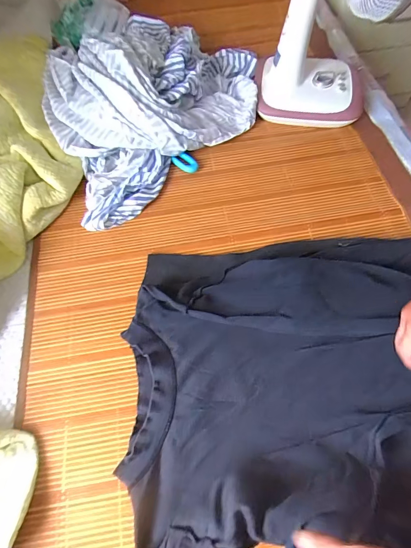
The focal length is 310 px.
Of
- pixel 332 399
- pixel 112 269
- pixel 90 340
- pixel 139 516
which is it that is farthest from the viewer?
pixel 112 269

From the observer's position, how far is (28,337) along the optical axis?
507 mm

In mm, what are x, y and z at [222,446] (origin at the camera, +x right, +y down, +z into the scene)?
(23, 228, 411)

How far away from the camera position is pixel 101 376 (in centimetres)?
47.2

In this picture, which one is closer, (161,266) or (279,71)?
(161,266)

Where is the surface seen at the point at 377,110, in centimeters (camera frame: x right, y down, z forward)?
(40.6, -38.7, 73.4)

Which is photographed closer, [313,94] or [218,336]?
[218,336]

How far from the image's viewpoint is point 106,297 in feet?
1.748

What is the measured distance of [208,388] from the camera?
44.8 centimetres

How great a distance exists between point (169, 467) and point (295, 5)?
795mm

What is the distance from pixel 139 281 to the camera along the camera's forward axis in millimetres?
540

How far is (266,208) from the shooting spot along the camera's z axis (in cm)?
60.8

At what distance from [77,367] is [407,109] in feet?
5.859

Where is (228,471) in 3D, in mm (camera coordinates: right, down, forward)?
(29, 251, 394)

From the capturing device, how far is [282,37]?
0.636m

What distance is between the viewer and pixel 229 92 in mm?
723

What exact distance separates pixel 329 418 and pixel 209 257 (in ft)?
1.006

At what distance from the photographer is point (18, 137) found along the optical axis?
65.1cm

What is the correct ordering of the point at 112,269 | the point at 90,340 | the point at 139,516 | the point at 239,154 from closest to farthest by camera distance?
1. the point at 139,516
2. the point at 90,340
3. the point at 112,269
4. the point at 239,154

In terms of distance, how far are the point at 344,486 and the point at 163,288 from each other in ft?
1.145

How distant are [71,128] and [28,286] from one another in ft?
1.109

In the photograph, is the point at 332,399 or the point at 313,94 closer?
the point at 332,399

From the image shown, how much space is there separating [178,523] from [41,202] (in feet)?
1.787
